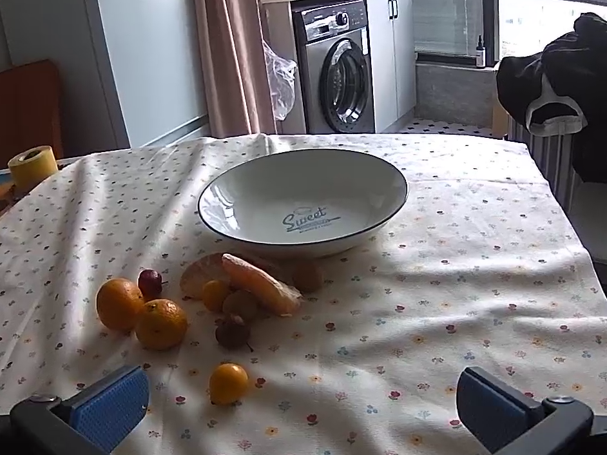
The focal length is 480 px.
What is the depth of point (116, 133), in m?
1.18
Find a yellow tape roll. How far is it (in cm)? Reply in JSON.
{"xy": [30, 167], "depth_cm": 66.1}
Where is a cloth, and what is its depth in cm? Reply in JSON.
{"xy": [481, 274], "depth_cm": 37.8}
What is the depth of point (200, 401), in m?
0.30
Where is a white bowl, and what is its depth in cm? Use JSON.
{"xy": [303, 202], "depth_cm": 50.9}
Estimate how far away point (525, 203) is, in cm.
47.2
